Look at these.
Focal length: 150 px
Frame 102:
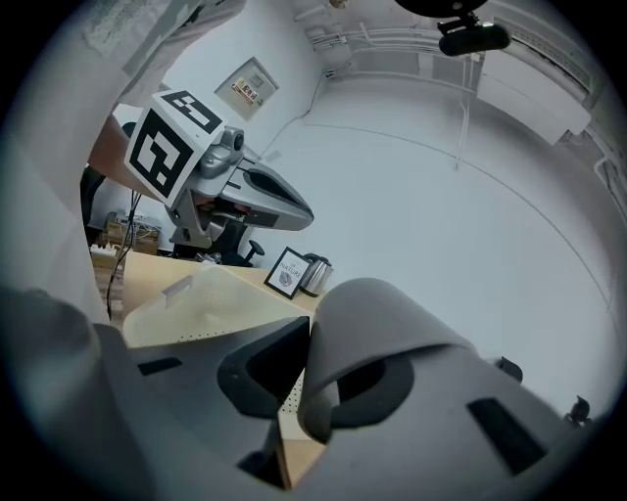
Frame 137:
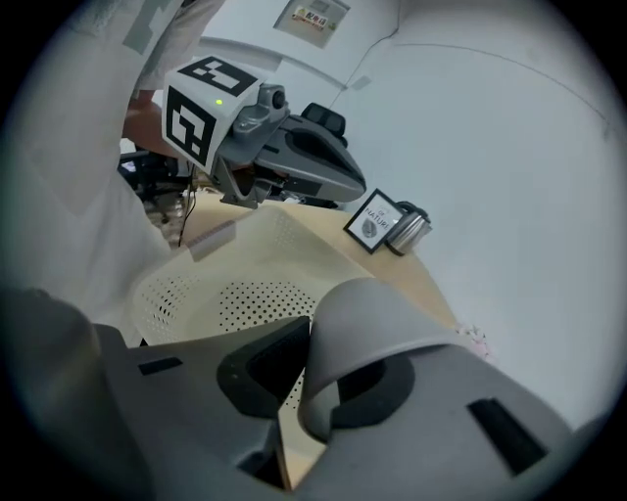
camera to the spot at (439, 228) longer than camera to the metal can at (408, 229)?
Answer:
Yes.
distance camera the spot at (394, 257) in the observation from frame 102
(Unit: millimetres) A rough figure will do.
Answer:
927 mm.
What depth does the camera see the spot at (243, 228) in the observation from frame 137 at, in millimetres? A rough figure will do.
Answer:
About 225 mm.
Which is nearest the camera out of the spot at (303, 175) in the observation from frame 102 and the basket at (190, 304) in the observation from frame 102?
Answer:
The basket at (190, 304) in the observation from frame 102.
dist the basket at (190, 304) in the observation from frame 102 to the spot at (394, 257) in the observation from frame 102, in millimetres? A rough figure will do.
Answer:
~1044 mm
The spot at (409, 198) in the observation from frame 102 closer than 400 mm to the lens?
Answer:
No.
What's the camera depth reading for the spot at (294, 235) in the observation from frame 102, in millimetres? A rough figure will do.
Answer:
Roughly 1300 mm.
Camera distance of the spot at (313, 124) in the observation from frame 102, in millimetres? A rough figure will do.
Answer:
1498 mm.
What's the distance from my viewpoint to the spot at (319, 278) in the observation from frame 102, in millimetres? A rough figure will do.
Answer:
Close to 843 mm.
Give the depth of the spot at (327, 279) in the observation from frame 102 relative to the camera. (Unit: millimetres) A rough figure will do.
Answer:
The camera is 872 mm from the spot at (327, 279) in the observation from frame 102.
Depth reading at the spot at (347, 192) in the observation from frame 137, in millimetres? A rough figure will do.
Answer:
Approximately 134 mm.
